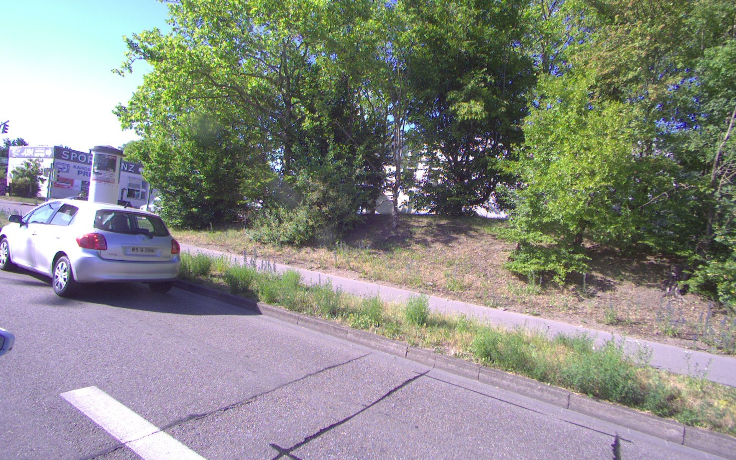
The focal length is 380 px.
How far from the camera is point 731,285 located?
29.0 ft

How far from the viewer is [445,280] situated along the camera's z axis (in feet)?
34.3

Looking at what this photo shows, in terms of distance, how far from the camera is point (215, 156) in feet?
57.1

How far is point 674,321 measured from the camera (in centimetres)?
728

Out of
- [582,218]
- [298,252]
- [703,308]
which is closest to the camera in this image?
[703,308]

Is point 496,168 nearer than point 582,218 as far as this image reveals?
No

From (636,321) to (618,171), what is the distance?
3.24 m

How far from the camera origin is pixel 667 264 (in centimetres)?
996

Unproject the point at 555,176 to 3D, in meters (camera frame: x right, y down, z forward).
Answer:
(4.37, -1.43, 8.89)

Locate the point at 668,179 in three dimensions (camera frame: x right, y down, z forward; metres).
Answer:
(6.91, -1.35, 8.75)

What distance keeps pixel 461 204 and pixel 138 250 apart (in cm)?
1205

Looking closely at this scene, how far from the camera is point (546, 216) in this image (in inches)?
390

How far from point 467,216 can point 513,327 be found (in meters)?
8.94

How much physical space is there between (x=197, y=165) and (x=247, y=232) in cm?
362

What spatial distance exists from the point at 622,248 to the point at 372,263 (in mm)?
7297

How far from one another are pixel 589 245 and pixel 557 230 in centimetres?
143

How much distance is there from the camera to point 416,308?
616cm

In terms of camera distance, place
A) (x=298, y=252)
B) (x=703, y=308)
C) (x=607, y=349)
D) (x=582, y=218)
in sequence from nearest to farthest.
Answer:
(x=607, y=349), (x=703, y=308), (x=582, y=218), (x=298, y=252)

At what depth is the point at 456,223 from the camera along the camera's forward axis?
1461 cm

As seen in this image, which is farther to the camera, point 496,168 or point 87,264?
point 496,168

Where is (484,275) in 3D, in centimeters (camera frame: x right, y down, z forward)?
(320, 94, 1054)

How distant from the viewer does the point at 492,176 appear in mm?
13898

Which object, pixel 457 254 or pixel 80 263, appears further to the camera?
pixel 457 254
